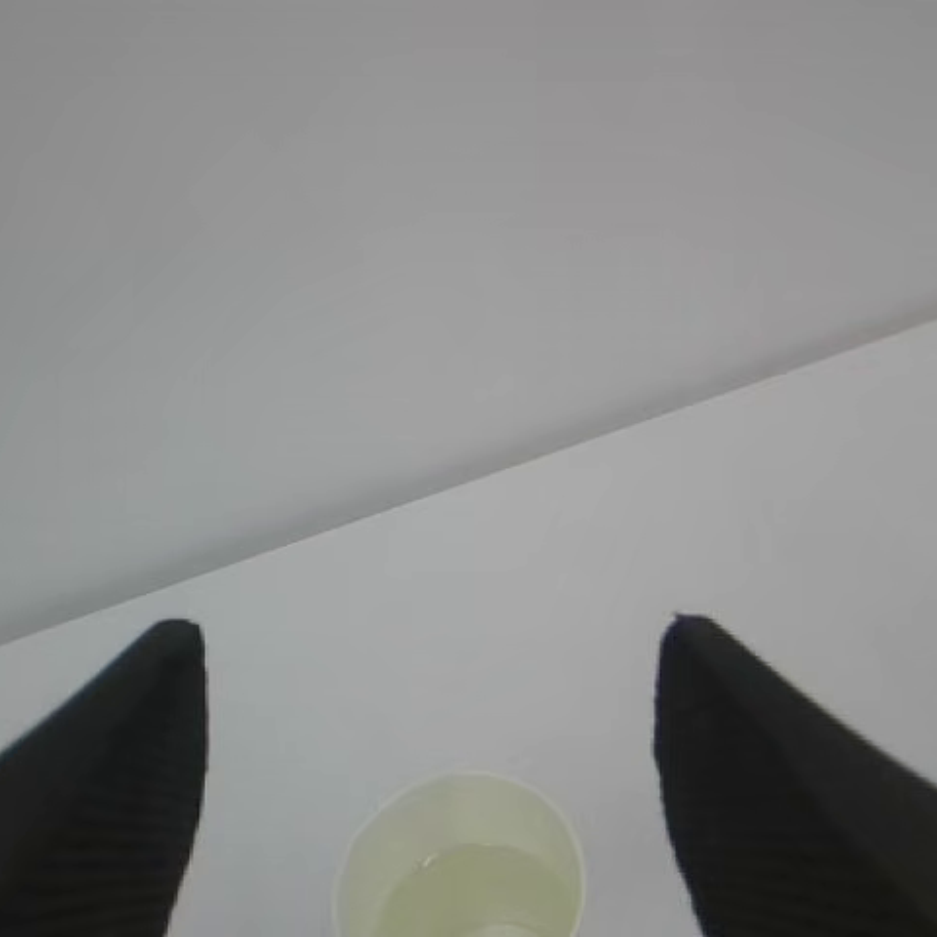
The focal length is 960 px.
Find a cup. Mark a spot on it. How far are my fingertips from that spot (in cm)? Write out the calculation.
Where the fingertips would meet: at (430, 689), depth ≈ 12.0 cm
Cup: at (471, 854), depth ≈ 31.0 cm
Ahead = object depth - fingertip depth = 31.0 - 12.0 = 19.0 cm
Right of the fingertips ≈ 1.7 cm
Down from the fingertips ≈ 10.2 cm
Total distance = √(ahead² + right² + down²) = √(19.0² + 1.7² + 10.2²) = 21.6 cm
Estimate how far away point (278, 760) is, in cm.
43.8
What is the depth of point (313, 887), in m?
0.38
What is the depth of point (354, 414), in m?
0.56
